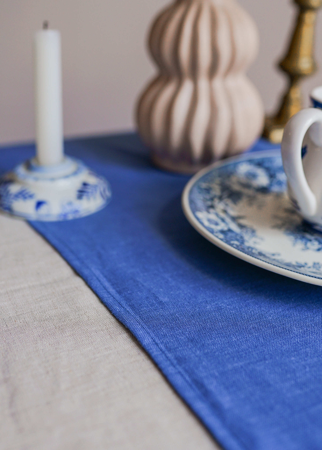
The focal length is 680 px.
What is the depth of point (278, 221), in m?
0.534
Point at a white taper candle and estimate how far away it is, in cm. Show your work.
Pixel: (48, 96)
Edge pixels: (44, 22), (50, 164)
Span in the image = sqrt((50 - 44)**2 + (164 - 22)**2) = 142 px
Actual span ~ 11.8 cm
Distance from the camera = focal length * actual span / span in the image = 680 * 11.8 / 142 = 56.5 cm
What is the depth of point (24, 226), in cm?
54.5
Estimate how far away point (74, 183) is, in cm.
57.4
